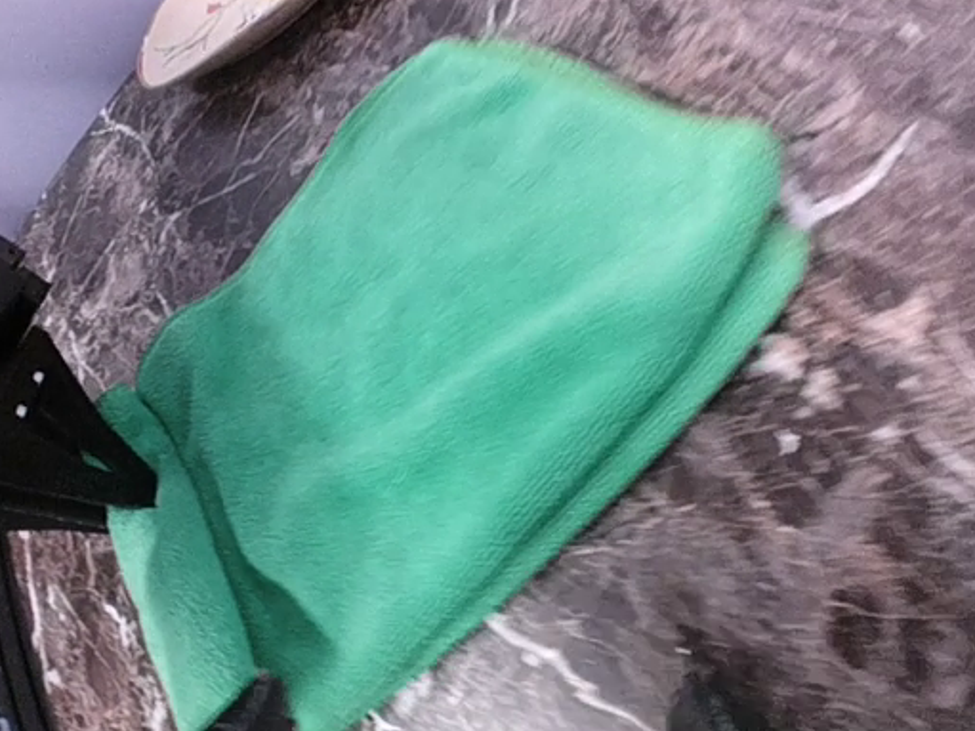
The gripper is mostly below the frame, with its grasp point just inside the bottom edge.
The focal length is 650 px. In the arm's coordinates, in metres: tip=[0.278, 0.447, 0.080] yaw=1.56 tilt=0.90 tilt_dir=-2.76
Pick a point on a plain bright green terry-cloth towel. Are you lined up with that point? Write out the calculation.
Plain bright green terry-cloth towel: at (529, 260)
Where the gripper would land if lowered straight down: (602, 672)
Offset right in the image ≈ -0.009 m
Offset up in the image ≈ 0.109 m
Image right, in the arm's axes = (cos(yaw), sin(yaw)) = (cos(1.56), sin(1.56)) = (0.011, 1.000)
Image up, in the arm's axes = (-sin(yaw), cos(yaw)) = (-1.000, 0.011)
Move = offset right × image right + offset up × image up = -0.009 × (0.011, 1.000) + 0.109 × (-1.000, 0.011) = (-0.109, -0.008) m
Target = tip + move = (0.278, 0.447) + (-0.109, -0.008) = (0.169, 0.439) m
Length of the move = √((-0.109)² + (-0.008)²) = 0.109 m
Lined up (within 0.02 m)? 0.109 ≥ 0.02, so no
